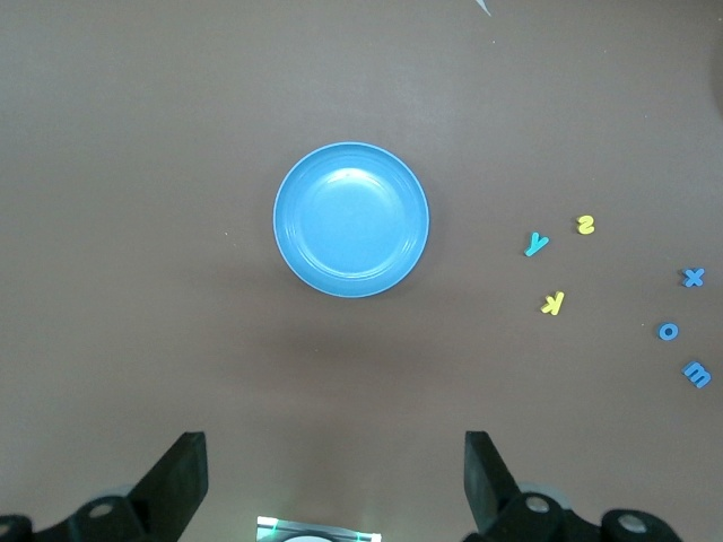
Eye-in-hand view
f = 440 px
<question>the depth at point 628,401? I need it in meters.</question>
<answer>About 0.629 meters.</answer>
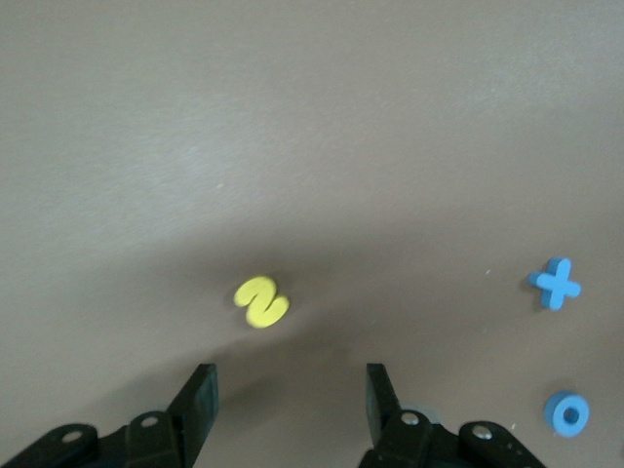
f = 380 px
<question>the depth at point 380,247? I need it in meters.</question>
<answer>About 0.201 meters.</answer>
